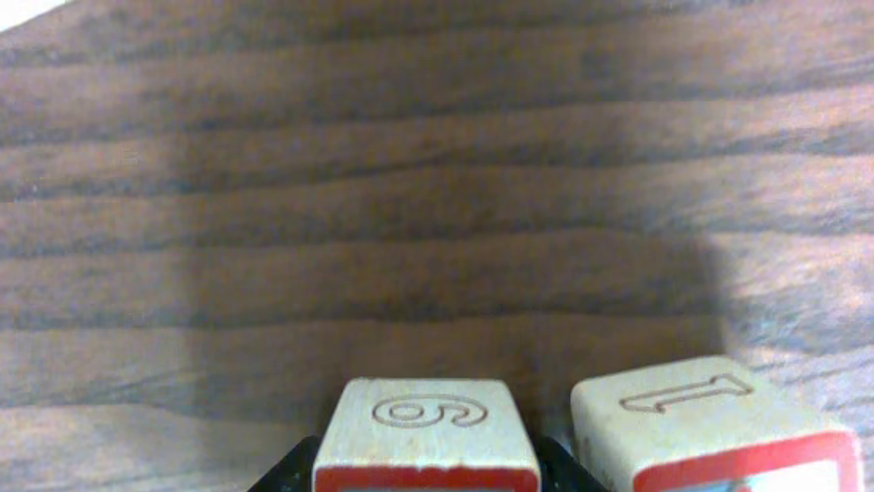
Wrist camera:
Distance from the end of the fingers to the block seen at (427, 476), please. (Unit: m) 0.028 meters.
